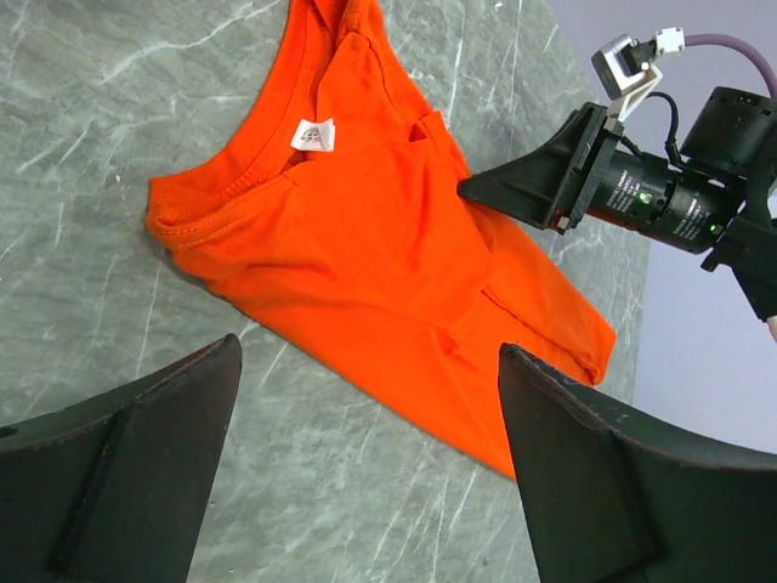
**Hey, is the fabric seen at column 352, row 249 off to the right of your fingertips?**
No

**in the photo, does the fabric seen at column 352, row 249 have to go down or up to get to the white label?**
Up

**Please indicate whether the gripper jaws are to the right or left of the white label in the image.**
Right

